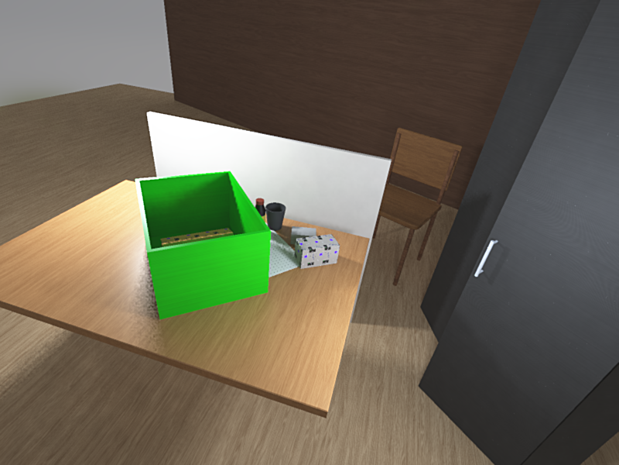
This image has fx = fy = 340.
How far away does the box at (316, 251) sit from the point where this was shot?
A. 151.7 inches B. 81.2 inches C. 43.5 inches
C.
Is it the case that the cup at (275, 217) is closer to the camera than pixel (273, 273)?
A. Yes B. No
B.
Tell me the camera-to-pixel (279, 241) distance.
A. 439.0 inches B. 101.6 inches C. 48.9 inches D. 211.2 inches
C.
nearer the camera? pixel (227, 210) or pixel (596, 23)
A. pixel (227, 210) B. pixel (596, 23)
B.
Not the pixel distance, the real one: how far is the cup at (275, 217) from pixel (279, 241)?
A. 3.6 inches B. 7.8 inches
A.
